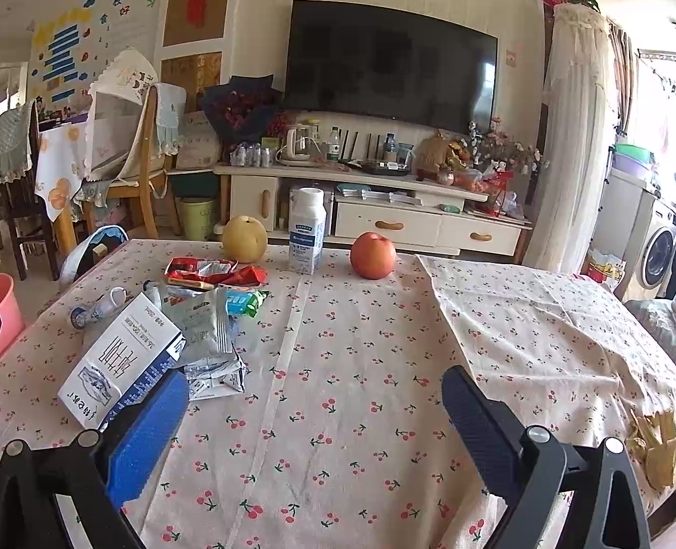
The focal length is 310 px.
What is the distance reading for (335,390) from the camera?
29.8 centimetres

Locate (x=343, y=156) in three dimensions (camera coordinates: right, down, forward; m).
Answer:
(0.037, -0.689, 1.728)

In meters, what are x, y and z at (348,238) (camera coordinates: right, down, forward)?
(0.057, -0.189, 1.611)

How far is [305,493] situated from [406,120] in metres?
1.79

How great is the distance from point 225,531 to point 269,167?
150.7 centimetres

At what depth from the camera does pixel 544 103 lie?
1.46m

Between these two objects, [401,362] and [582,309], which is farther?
[582,309]

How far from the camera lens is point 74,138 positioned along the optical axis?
936 millimetres

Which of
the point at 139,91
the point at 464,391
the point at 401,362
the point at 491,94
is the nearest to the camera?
the point at 464,391

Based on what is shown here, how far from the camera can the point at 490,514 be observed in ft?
0.55

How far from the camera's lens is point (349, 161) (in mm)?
1664

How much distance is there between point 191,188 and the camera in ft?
5.08

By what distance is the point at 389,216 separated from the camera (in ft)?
5.12

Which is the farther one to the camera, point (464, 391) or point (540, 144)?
point (540, 144)

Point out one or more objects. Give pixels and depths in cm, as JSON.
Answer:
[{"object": "carton", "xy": [121, 361], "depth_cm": 20.6}, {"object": "apple", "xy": [372, 255], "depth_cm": 49.8}, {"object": "pear", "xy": [245, 239], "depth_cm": 49.5}, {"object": "white bottle", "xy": [308, 238], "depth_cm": 48.3}]

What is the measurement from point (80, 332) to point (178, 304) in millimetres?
168

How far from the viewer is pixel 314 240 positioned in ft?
1.59

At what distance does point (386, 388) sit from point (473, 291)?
0.30 meters
